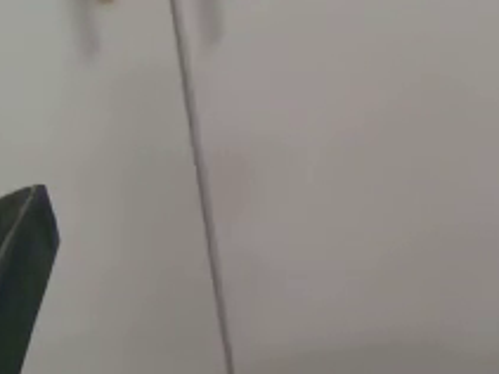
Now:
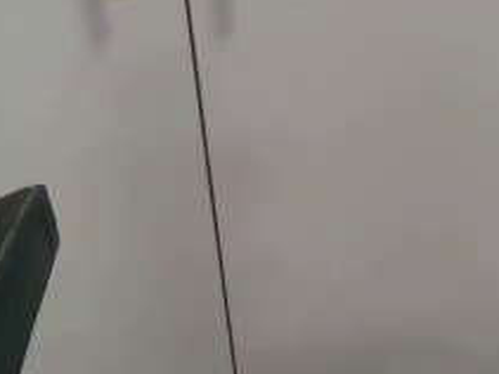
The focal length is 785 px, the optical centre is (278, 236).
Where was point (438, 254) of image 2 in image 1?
[431, 256]
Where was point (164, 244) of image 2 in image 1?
[158, 251]
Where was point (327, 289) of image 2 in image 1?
[321, 293]
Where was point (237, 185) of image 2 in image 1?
[229, 191]
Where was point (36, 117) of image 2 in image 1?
[28, 126]
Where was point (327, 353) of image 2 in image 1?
[323, 356]
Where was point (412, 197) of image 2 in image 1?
[404, 200]
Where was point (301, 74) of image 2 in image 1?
[290, 80]
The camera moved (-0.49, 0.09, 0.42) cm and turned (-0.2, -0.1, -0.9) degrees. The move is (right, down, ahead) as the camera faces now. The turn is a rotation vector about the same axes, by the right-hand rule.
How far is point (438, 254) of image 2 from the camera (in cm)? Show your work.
In image 1: (431, 256)
Lens distortion: small
Without the rotation = (431, 256) rotated by (0.2, 0.1, 0.9) degrees = (432, 256)
Disparity in x = 432 − 438 = -6 px, too small to triangulate
Depth ≈ 66.7 cm
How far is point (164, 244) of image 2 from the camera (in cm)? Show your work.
In image 1: (158, 251)
Lens distortion: small
Without the rotation = (158, 251) rotated by (0.2, 0.1, 0.9) degrees = (159, 246)
Disparity in x = 159 − 164 = -5 px, too small to triangulate
Depth ≈ 61.6 cm
